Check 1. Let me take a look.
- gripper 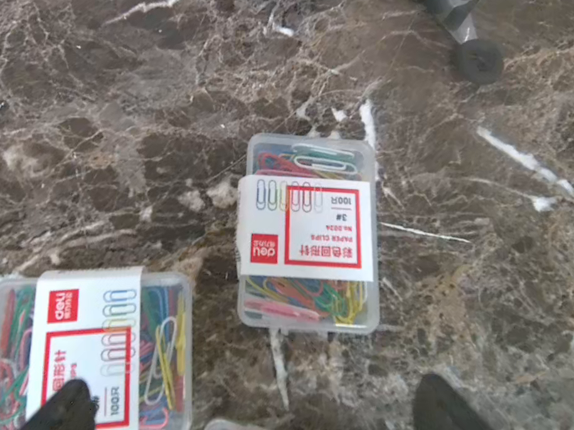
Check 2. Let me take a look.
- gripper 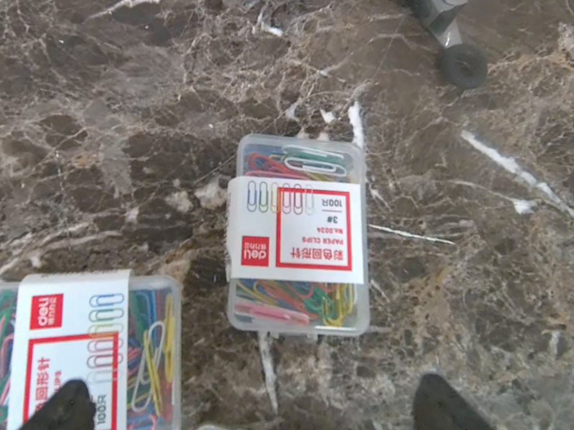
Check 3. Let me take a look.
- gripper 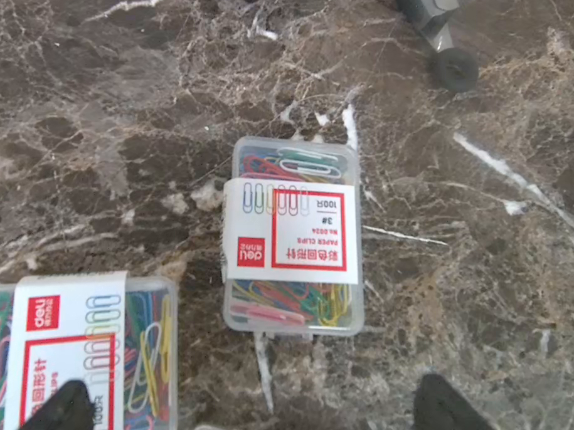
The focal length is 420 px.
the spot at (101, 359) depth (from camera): 139 mm
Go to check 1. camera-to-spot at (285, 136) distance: 170 mm
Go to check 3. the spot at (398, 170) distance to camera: 204 mm
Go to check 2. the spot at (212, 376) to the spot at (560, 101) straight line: 213 mm
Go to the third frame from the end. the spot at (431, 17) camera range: 217 mm
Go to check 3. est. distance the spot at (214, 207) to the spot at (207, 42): 77 mm
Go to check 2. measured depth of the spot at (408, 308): 189 mm
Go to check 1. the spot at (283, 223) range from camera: 160 mm
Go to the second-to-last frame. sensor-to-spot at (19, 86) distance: 172 mm
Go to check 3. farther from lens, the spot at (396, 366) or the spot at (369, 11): the spot at (369, 11)
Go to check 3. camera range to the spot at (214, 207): 182 mm
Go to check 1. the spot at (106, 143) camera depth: 180 mm
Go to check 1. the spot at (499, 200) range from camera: 202 mm
